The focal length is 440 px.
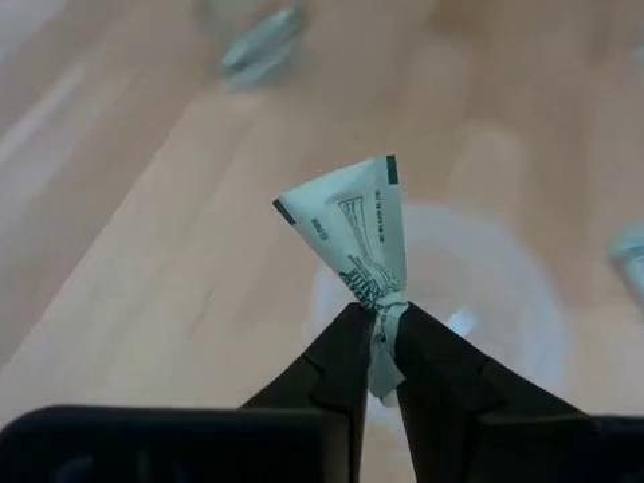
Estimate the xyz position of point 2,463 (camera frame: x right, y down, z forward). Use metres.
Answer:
(-0.028, 0.019, 0.038)

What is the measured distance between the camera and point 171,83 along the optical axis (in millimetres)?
312

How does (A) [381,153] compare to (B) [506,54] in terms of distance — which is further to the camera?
(B) [506,54]

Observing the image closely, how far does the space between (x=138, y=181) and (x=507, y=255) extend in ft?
0.753

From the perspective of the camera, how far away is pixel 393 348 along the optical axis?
9.4 centimetres

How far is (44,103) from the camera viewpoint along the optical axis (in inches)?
11.47

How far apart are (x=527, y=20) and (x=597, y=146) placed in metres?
0.155

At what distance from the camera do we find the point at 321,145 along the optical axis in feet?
0.968

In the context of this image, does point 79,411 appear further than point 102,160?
No

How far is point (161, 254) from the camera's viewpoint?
0.242 metres

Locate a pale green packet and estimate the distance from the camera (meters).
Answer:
(360,242), 0.106 meters

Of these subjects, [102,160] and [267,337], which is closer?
[267,337]

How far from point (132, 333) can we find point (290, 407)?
0.612 feet

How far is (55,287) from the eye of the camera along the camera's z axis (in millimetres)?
227

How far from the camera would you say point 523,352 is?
23.1 centimetres

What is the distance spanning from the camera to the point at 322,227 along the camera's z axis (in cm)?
10.7

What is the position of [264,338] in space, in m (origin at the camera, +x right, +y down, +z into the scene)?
(-0.029, 0.050, 0.223)

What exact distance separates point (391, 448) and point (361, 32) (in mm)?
317
